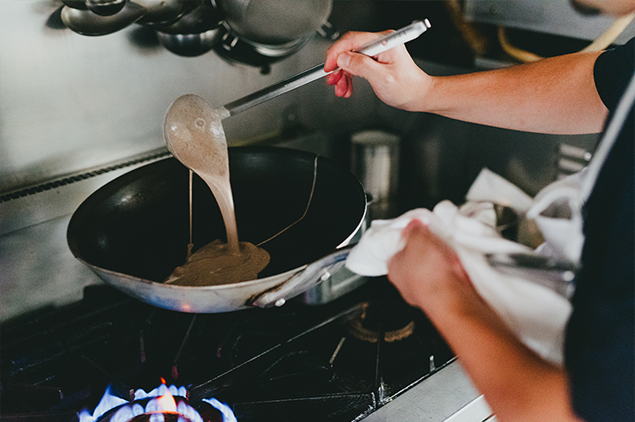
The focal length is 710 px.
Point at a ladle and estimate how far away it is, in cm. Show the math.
Pixel: (208, 130)
Edges: (182, 162), (428, 22)
Size in the image = √((428 - 182)² + (162 - 22)²) = 283 px
Actual size ≈ 32.9 cm
Depth = focal length × actual size / size in the image = 710 × 32.9 / 283 = 82.5 cm
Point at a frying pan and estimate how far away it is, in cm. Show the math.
Pixel: (263, 204)
Edges: (70, 244), (363, 212)
Size in the image = √((363 - 70)² + (244 - 212)²) = 295 px
Actual size ≈ 36.3 cm
Depth = focal length × actual size / size in the image = 710 × 36.3 / 295 = 87.4 cm
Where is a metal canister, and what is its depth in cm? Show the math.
Pixel: (377, 169)
Edges: (371, 130), (384, 218)
Size in the image = √((384 - 371)² + (218 - 130)²) = 89 px
Actual size ≈ 13.9 cm
Depth = focal length × actual size / size in the image = 710 × 13.9 / 89 = 110.9 cm
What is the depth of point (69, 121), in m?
0.871
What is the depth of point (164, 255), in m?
0.878
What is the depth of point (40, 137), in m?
0.853
